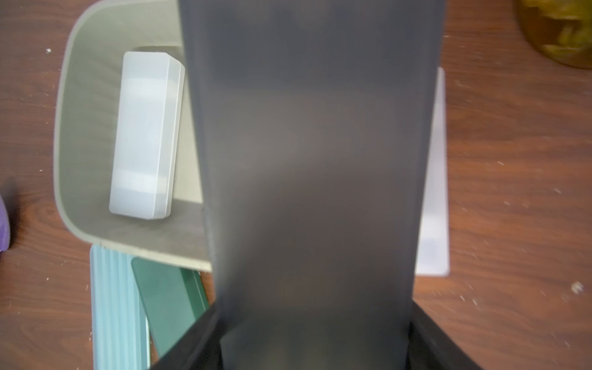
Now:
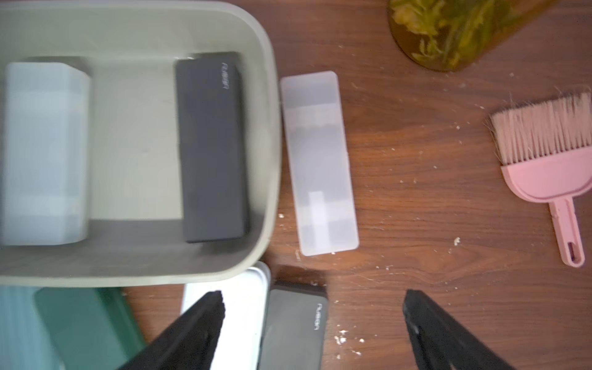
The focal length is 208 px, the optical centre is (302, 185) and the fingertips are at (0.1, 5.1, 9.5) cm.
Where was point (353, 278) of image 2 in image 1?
[431, 305]
